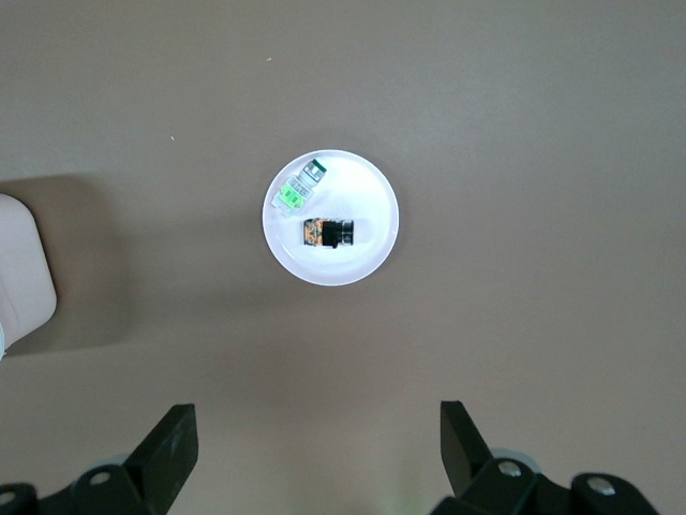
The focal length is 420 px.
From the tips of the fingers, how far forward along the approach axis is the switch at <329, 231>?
16in

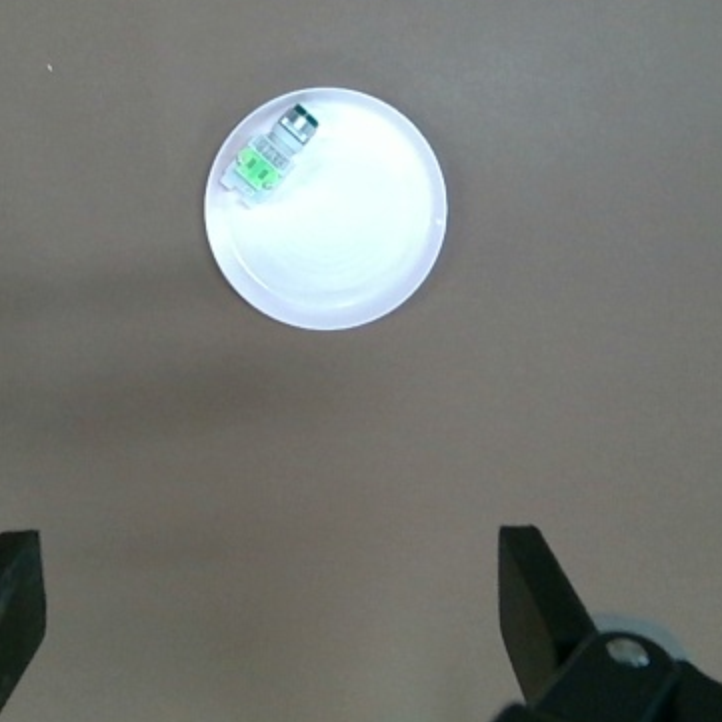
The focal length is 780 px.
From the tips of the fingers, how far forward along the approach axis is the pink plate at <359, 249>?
17in

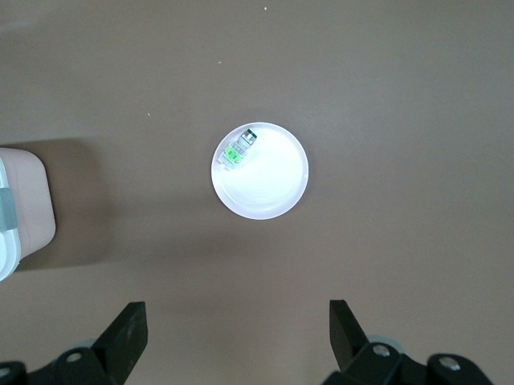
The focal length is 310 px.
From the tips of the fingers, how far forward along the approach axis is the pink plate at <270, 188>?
18in

